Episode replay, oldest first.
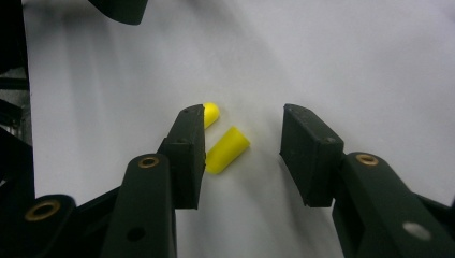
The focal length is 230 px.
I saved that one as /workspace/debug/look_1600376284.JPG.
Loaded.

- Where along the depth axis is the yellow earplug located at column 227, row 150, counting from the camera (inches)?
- 4.3 inches
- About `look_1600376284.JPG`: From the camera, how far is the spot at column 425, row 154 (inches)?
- 3.8 inches
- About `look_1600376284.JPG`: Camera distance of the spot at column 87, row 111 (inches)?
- 6.0 inches
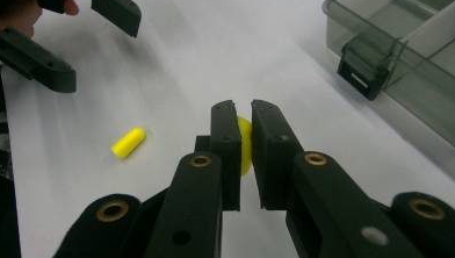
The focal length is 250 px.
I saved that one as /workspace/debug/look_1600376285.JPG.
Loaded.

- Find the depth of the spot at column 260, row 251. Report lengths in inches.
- 5.2 inches
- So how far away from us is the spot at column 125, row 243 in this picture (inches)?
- 1.9 inches
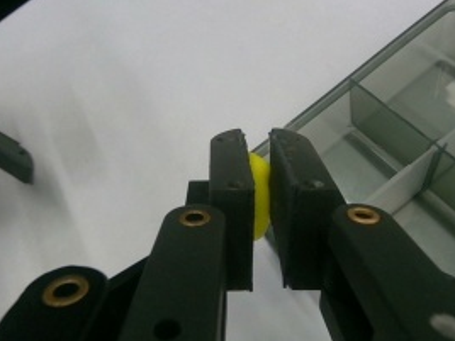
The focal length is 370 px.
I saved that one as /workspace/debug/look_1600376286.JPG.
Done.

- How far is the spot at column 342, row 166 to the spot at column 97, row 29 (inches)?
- 9.5 inches
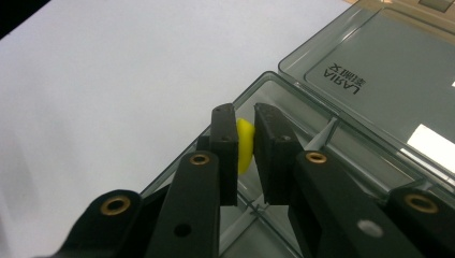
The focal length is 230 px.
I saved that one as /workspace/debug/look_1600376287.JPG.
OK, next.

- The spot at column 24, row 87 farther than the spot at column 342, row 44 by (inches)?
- 2.9 inches
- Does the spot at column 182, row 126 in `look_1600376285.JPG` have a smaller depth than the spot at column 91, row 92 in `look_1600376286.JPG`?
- yep
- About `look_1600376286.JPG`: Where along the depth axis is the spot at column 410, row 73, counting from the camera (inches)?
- 7.7 inches
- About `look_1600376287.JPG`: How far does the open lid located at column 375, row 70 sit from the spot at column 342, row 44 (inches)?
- 1.3 inches
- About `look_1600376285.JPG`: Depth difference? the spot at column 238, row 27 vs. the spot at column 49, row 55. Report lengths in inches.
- 2.6 inches
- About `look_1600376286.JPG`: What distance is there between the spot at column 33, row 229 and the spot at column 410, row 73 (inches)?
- 9.6 inches
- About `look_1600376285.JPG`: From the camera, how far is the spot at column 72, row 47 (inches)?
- 10.3 inches
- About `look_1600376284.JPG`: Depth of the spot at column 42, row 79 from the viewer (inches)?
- 7.0 inches
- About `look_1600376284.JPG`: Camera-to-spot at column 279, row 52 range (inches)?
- 5.3 inches
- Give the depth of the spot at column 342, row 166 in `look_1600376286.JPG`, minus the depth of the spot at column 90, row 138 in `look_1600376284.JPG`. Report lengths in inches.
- 1.9 inches
